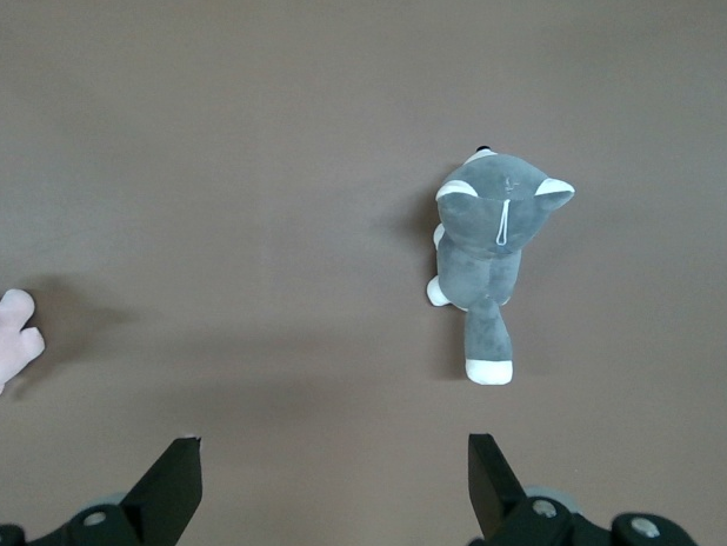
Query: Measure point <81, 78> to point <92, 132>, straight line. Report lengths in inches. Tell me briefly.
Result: Around 2.8 inches.
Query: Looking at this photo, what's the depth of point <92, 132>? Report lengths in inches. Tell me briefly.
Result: Roughly 23.6 inches.
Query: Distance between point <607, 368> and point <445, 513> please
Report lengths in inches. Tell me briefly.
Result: My estimate is 11.9 inches.
